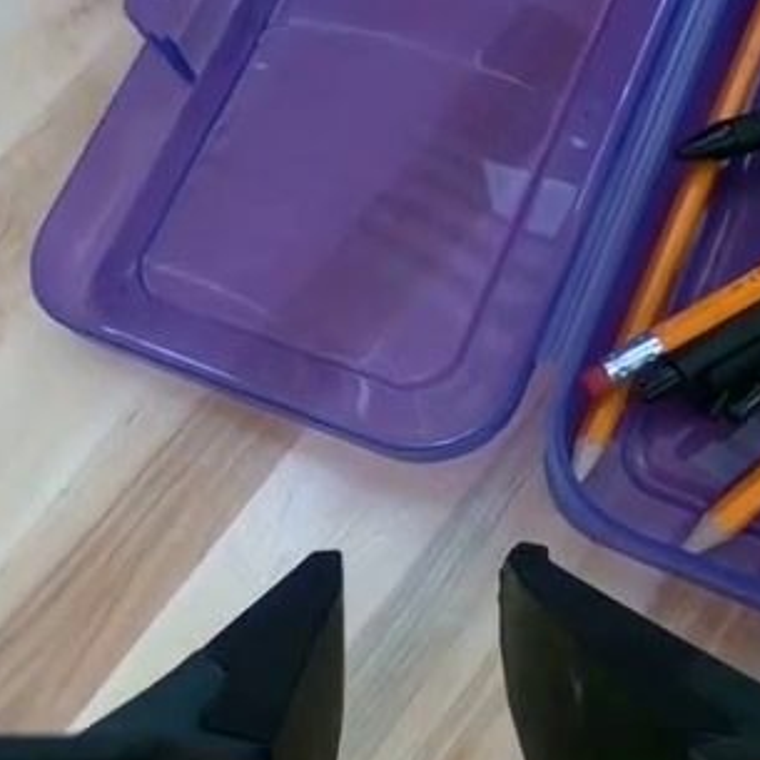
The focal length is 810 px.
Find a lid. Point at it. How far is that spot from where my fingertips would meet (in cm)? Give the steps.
Where the fingertips would meet: pixel (429, 587), depth ≈ 11.0 cm
Lid: pixel (362, 143), depth ≈ 23.5 cm
Forward = object depth − fingertip depth = 23.5 − 11.0 = 12.5 cm
Right of the fingertips ≈ -0.8 cm
Down from the fingertips ≈ -10.7 cm
Total distance = √(forward² + right² + down²) = √(12.5² + (-0.8)² + (-10.7)²) = 16.5 cm
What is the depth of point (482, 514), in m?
0.21
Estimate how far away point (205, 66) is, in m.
0.24
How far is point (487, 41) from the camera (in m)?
0.24
